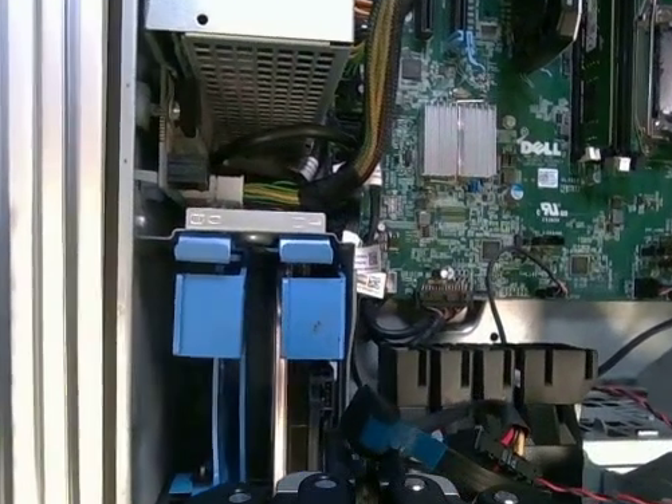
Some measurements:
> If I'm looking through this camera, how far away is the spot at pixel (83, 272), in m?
It's about 0.312 m away.
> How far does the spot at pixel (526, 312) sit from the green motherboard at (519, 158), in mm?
The distance is about 96 mm.
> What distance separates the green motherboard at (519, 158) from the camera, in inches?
Roughly 13.0 in.
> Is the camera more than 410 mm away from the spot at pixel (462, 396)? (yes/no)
no
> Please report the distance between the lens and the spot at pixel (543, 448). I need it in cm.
It's 24.0 cm away.
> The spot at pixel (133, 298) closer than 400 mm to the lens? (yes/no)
yes
